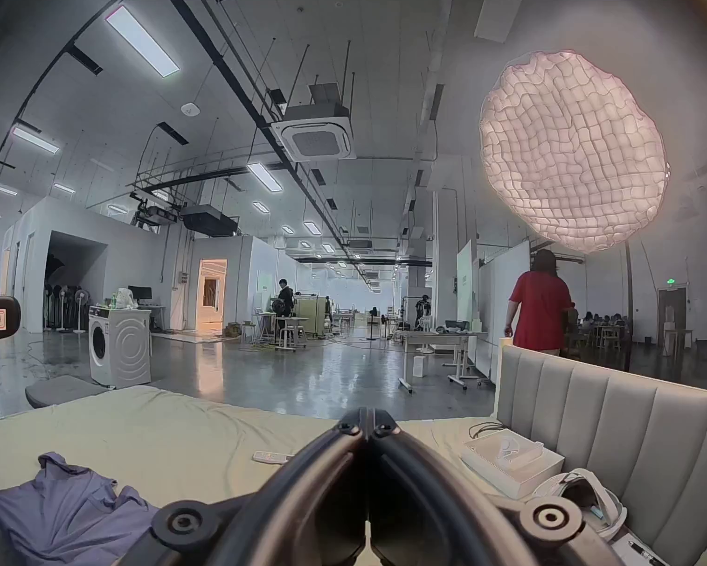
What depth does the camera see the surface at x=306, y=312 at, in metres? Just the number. 7.088
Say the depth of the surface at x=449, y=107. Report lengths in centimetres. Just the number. 446.5
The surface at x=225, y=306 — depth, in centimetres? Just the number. 707.8
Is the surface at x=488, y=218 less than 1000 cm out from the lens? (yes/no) yes
